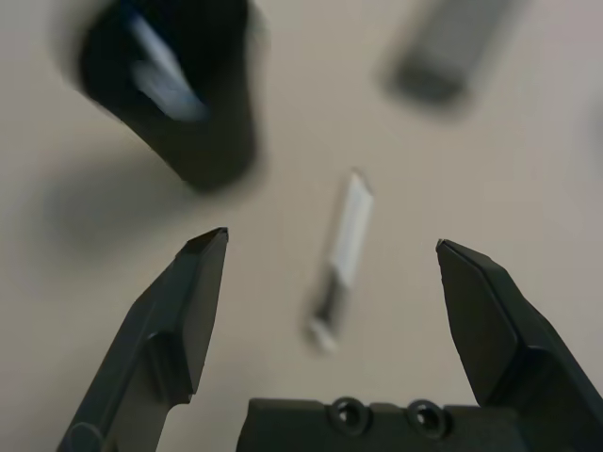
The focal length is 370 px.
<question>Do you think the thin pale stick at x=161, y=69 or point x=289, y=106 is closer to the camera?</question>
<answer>the thin pale stick at x=161, y=69</answer>
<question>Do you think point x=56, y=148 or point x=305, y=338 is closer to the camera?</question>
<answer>point x=305, y=338</answer>
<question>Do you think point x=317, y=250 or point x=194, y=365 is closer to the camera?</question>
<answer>point x=194, y=365</answer>
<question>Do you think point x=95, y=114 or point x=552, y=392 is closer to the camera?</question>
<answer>point x=552, y=392</answer>
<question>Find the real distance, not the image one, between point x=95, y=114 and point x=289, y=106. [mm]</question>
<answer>155 mm</answer>
